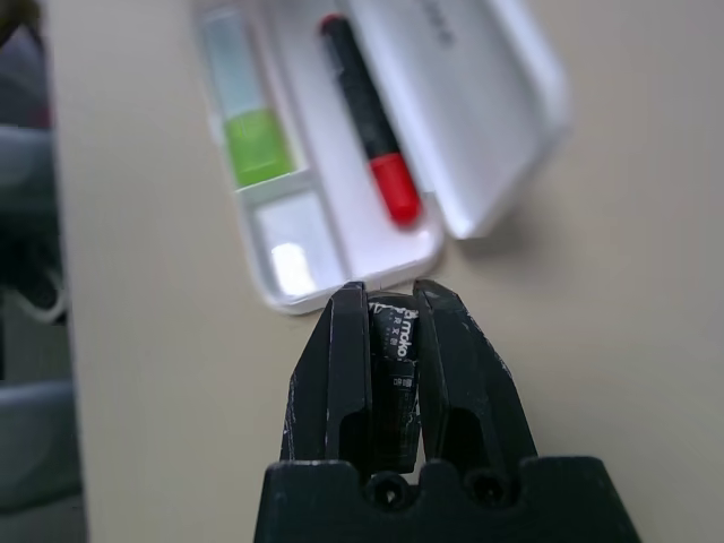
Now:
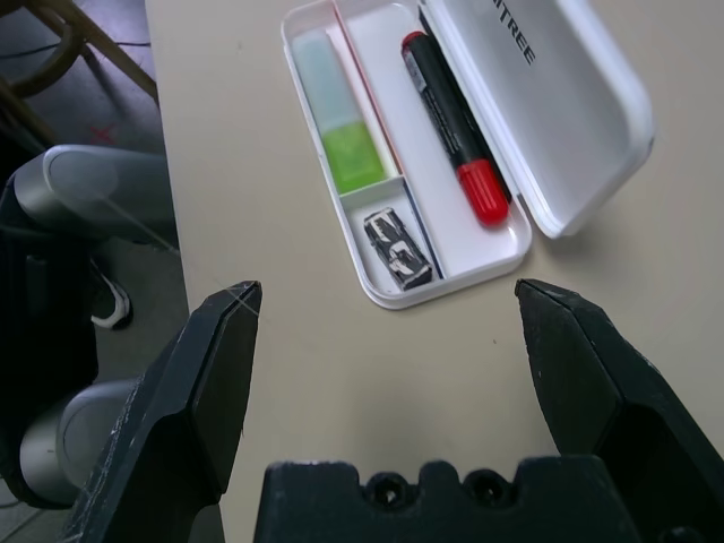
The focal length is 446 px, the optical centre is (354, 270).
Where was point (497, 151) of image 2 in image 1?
[410, 143]
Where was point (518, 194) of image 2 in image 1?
[431, 190]
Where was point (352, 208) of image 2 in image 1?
[254, 204]
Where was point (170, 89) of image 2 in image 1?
[60, 67]
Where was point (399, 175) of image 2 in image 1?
[308, 168]
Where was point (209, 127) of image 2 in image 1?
[103, 110]
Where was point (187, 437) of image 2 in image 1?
on the gripper
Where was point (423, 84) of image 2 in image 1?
[341, 69]
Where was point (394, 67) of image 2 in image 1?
[308, 49]
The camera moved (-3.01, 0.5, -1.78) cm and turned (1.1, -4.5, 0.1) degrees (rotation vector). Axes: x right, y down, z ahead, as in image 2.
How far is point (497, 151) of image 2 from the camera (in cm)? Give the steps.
In image 1: (410, 143)
Lens distortion: small
With the camera's turn undone = (410, 143) rotated by (-1.1, 4.5, -0.1) degrees = (445, 150)
Shift in x = 445 − 497 = -52 px
Pixels from centre = 445 − 354 = 91 px
Depth = (focal length × move right − pixels from centre × move ahead) / shift = (446 × (-3.01) − 91 × (-1.78)) / (-52) = (-1342.46 − (-161.98)) / (-52) = -1180.48 / (-52) = 22.7 cm
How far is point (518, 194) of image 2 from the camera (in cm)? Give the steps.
In image 1: (431, 190)
Lens distortion: small
With the camera's turn undone = (431, 190) rotated by (-1.1, 4.5, -0.1) degrees = (467, 197)
Shift in x = 467 − 518 = -51 px
Pixels from centre = 467 − 354 = 113 px
Depth = (focal length × move right − pixels from centre × move ahead) / shift = (446 × (-3.01) − 113 × (-1.78)) / (-51) = (-1342.46 − (-201.14)) / (-51) = -1141.32 / (-51) = 22.4 cm
